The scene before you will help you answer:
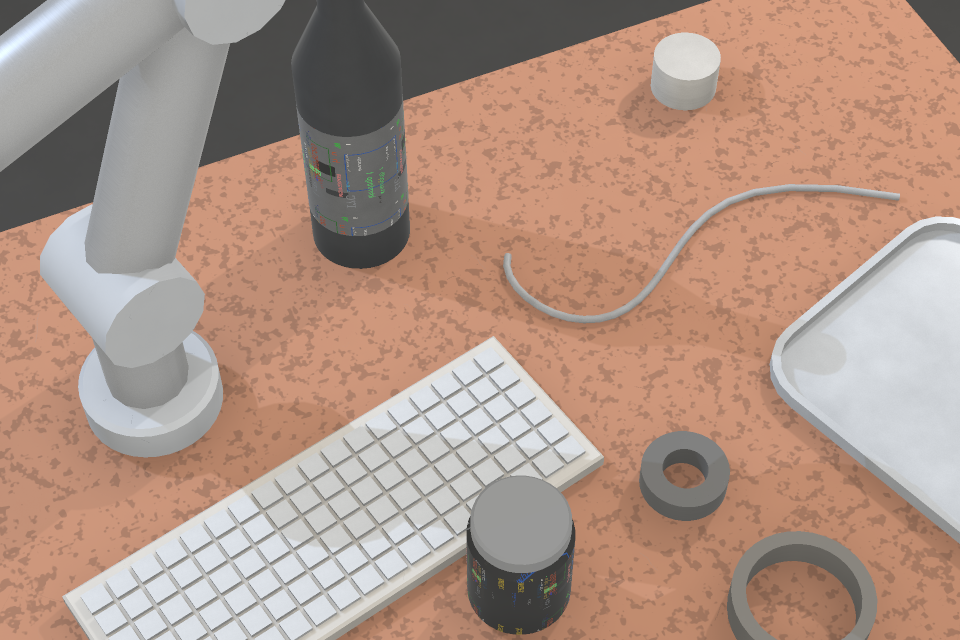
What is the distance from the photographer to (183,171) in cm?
104.7

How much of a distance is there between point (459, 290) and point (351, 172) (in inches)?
5.41

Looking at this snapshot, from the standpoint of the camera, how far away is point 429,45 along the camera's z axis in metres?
2.482

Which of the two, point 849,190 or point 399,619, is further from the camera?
point 849,190

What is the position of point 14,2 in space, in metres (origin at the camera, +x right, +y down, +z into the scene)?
(-0.691, -0.471, 2.536)

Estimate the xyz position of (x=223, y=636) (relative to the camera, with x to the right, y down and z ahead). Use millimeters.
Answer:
(-167, 206, 1113)

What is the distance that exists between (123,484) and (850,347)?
53.7 cm

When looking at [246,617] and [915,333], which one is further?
[915,333]

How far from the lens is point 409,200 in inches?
53.29

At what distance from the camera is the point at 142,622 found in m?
1.120

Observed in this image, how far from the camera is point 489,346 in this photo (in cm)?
125.3

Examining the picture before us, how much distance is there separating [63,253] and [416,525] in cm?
29.6

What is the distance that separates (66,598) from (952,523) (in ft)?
1.968

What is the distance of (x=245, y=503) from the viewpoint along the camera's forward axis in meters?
1.172

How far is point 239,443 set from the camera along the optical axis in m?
1.221

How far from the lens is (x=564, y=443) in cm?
120.0

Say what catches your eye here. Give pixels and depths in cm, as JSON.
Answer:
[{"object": "jar", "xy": [520, 555], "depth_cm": 105.4}]

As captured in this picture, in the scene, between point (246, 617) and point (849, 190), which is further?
point (849, 190)
